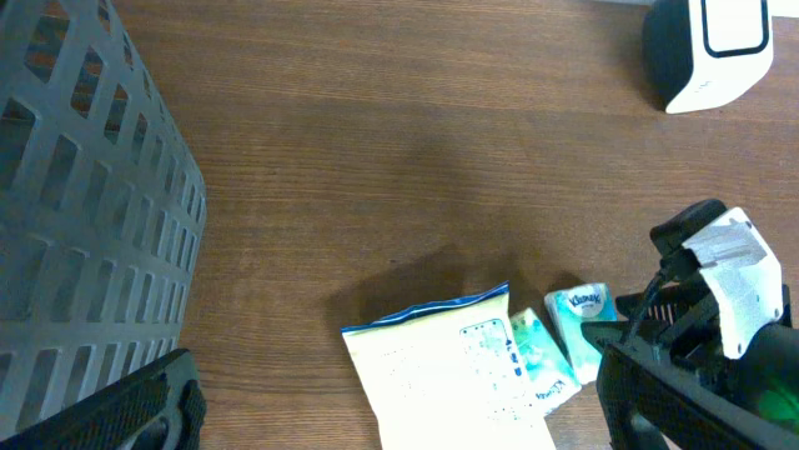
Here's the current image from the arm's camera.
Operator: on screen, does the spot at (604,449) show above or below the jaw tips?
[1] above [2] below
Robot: 2
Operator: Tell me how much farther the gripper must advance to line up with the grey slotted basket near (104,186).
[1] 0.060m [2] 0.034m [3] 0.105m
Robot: 3
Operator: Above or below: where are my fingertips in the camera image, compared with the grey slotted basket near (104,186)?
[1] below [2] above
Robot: 1
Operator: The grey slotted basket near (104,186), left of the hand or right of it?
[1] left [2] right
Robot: 1
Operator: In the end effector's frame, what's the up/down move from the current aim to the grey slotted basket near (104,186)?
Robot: up by 0.006m
